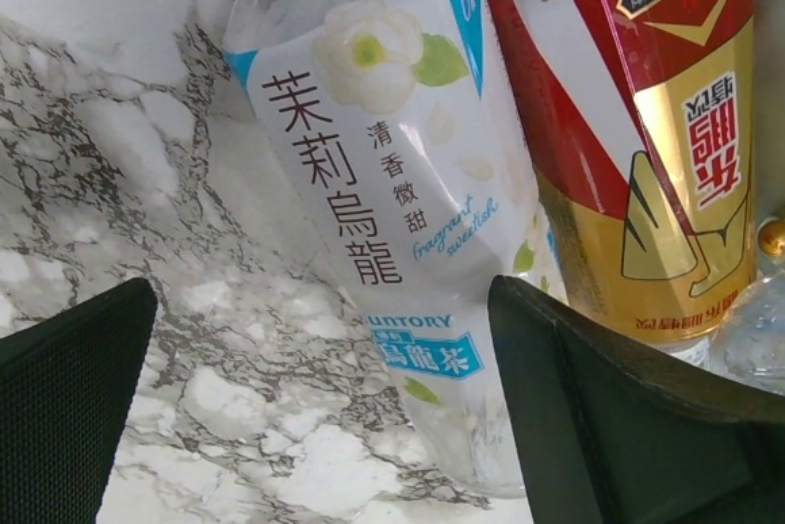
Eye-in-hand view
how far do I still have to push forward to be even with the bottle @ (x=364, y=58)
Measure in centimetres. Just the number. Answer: 1.8
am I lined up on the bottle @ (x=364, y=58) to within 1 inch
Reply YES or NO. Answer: NO
